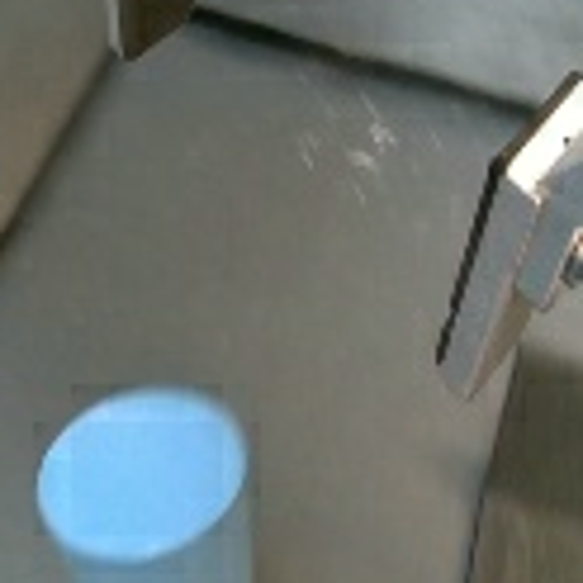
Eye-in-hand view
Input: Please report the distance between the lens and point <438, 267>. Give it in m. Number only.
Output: 0.306
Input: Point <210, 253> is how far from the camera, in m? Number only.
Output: 0.307
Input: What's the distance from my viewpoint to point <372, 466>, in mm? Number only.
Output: 263
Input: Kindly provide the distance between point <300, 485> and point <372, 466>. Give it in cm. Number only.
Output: 2.6
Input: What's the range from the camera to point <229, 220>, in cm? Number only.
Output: 31.6
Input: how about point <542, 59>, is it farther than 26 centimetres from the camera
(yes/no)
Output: Yes.
